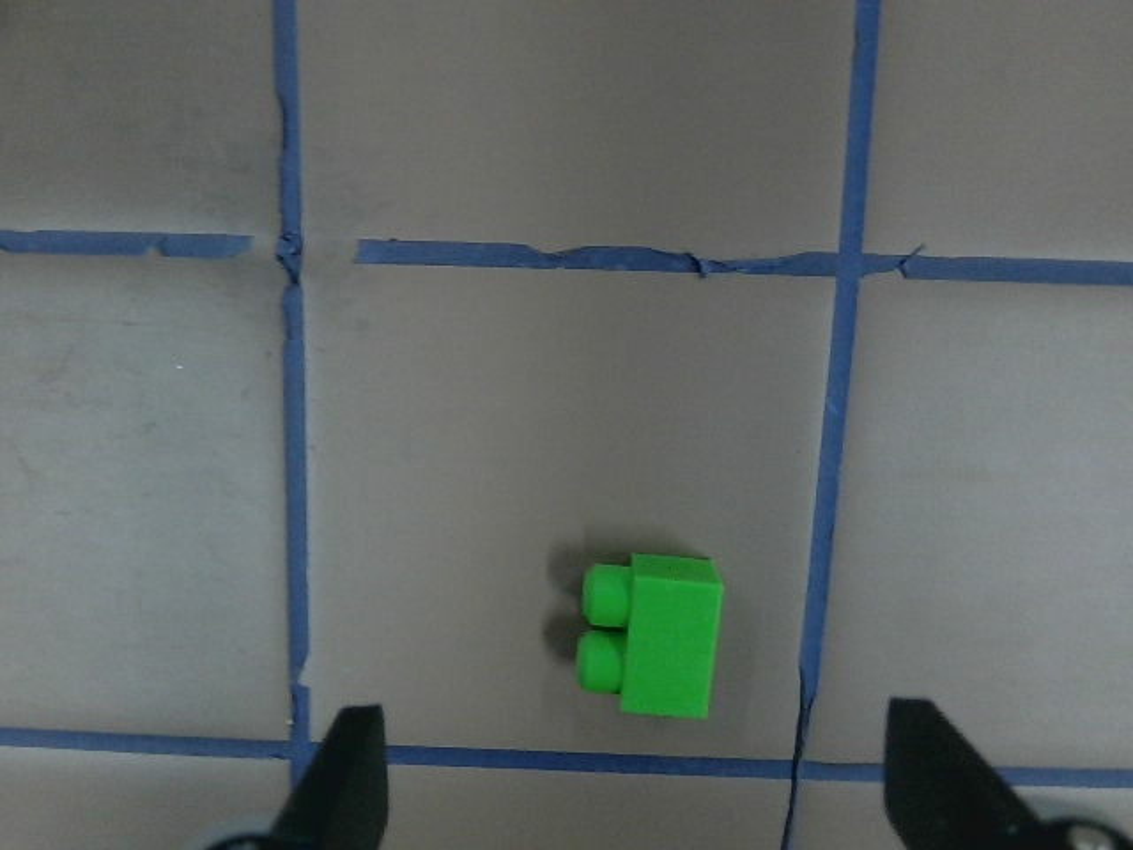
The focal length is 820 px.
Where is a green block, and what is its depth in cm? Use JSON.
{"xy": [655, 606], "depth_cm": 34.7}
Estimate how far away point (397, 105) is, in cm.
34.2
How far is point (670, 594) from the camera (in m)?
0.346
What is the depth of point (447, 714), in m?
0.396
